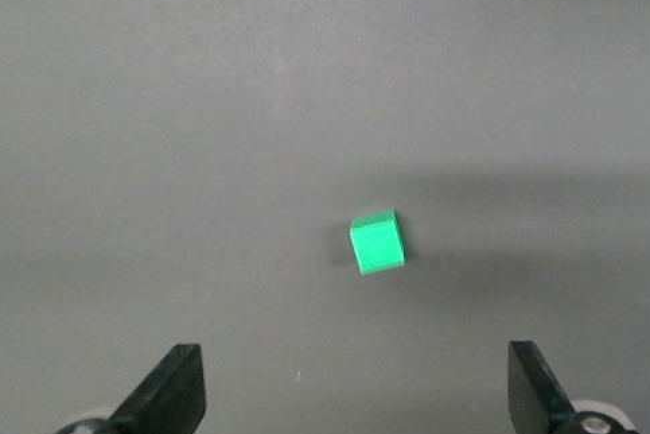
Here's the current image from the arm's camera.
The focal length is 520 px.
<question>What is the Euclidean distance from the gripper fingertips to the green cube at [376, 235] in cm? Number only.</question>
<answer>23.4</answer>
